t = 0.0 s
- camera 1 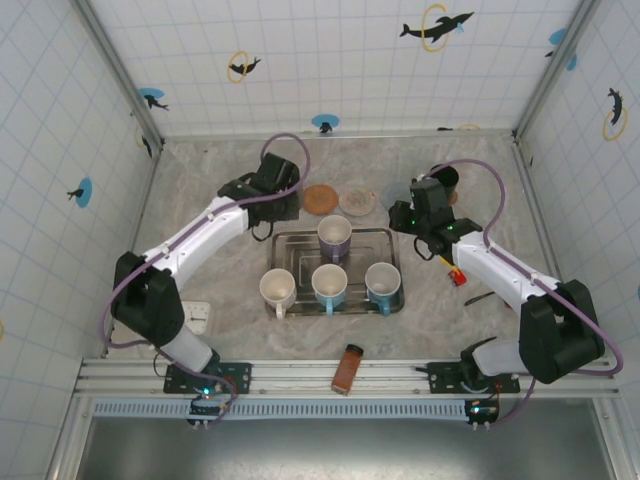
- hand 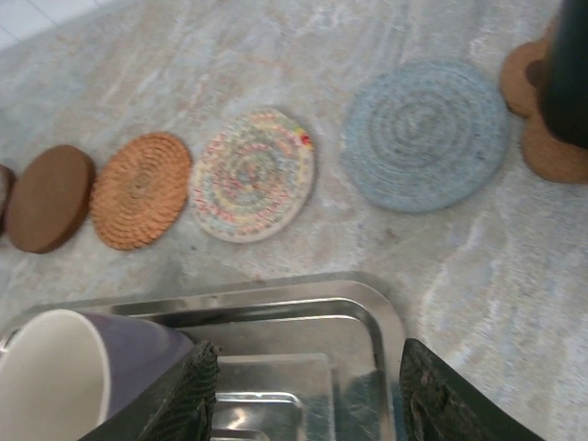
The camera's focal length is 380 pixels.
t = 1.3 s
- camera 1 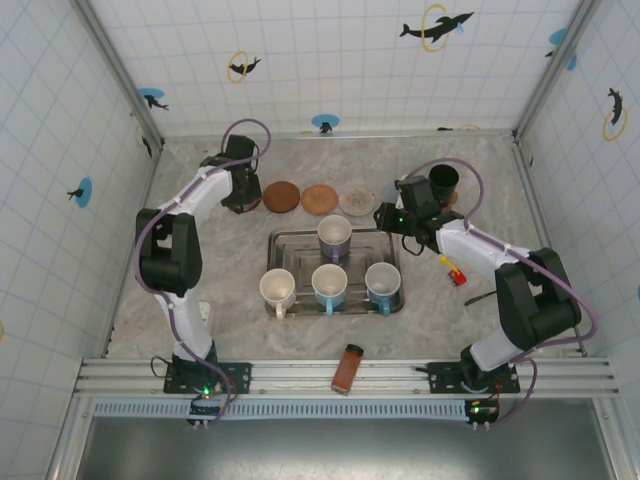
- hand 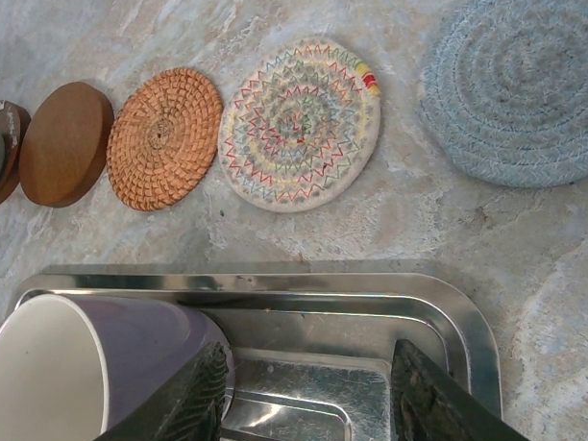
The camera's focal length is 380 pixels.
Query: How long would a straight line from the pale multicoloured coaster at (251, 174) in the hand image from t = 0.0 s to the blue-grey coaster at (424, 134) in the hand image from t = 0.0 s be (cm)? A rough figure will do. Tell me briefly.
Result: Just about 12 cm.
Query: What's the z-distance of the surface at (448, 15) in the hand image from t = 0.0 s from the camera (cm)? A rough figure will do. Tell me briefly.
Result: It's 26 cm away.
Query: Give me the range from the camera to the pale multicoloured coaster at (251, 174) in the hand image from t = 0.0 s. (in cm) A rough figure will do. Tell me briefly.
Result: I'd estimate 28 cm.
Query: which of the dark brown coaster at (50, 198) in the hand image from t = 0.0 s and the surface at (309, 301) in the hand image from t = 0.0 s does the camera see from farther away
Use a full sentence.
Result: The dark brown coaster at (50, 198) in the hand image from t = 0.0 s lies farther out.
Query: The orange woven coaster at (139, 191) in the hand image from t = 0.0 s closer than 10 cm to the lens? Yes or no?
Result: no
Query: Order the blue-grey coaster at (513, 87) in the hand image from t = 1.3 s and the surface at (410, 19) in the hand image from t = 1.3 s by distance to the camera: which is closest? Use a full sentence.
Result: That would be the blue-grey coaster at (513, 87) in the hand image from t = 1.3 s.
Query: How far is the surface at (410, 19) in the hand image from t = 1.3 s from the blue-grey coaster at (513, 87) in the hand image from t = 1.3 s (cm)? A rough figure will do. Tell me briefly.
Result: 7 cm
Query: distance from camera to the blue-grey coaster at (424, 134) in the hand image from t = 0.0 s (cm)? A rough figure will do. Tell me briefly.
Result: 24 cm.
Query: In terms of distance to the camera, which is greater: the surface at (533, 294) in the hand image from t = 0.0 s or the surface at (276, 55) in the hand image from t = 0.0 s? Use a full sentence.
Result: The farther one is the surface at (276, 55) in the hand image from t = 0.0 s.
